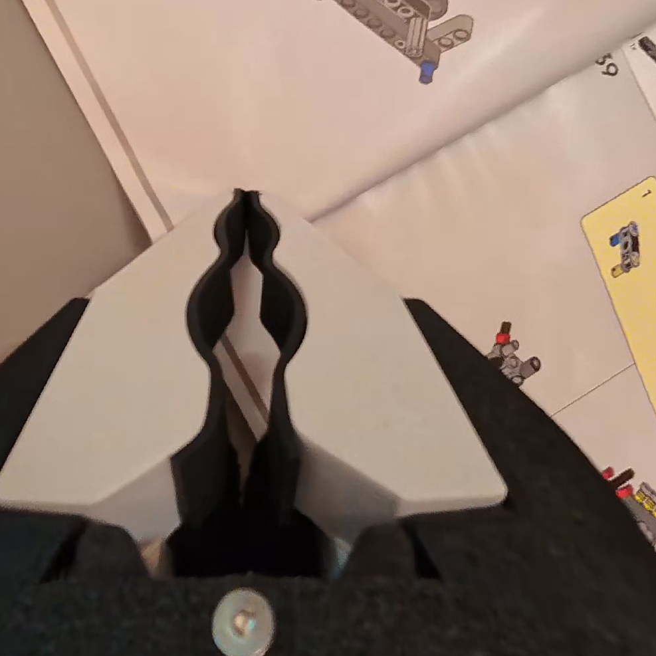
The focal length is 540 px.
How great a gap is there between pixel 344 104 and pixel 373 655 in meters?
0.13

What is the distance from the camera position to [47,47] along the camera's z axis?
12.9cm

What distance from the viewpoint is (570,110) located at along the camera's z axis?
0.578 feet

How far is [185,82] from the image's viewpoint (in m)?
0.13

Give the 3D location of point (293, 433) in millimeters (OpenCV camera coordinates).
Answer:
(-5, 13, 75)

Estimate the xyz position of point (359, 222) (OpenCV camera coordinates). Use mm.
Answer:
(8, -34, 162)

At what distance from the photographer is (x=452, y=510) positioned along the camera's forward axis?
0.228 feet

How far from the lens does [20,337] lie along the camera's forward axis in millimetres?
142

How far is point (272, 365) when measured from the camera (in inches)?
6.42

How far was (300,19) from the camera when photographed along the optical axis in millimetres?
141

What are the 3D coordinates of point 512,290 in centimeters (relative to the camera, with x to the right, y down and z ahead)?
(5.8, -1.4, 18.2)

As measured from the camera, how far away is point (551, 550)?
6.7 centimetres

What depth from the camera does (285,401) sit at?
0.08m
